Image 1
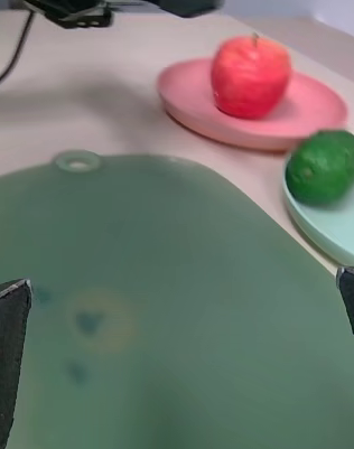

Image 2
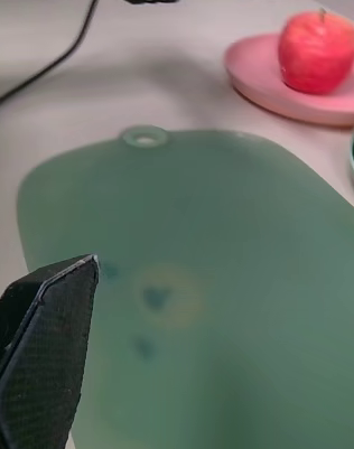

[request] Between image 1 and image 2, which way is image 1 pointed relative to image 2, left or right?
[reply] right
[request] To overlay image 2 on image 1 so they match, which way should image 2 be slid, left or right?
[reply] left
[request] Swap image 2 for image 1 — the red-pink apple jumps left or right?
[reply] left
